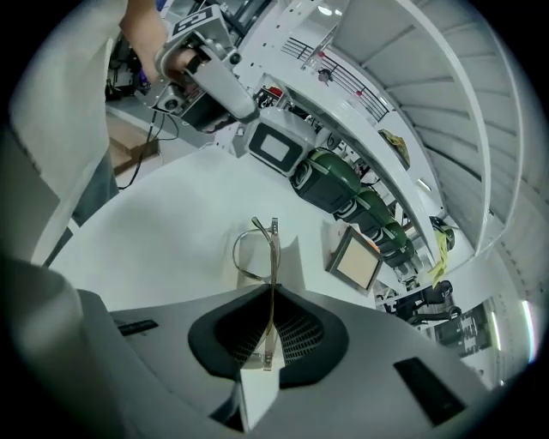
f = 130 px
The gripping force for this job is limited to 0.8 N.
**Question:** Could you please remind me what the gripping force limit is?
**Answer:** The gripping force limit is 0.8 N.

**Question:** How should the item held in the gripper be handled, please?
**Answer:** Gently, without bending the thin frame.

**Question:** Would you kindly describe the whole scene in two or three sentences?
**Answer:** A wide-angle camera looks over a grey gripper toward a white work surface in a bright indoor space. A person's hand is holding a handheld device at the upper left, while dark green and black containers are lined up on the right. A curved white structure with ribs fills the upper right.

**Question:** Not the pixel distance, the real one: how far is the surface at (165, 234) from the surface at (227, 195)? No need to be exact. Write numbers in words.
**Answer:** Five inches

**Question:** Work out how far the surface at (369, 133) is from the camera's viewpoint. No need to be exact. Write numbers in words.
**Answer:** Ten inches

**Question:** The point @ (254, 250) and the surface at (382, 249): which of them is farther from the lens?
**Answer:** The surface at (382, 249)

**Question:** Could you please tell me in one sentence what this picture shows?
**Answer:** It is a fisheye view from a gripper holding a pair of thin-framed glasses over a white table, with various equipment in the background.

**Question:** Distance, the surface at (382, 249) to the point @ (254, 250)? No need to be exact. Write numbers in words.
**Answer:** Thirty-seven inches

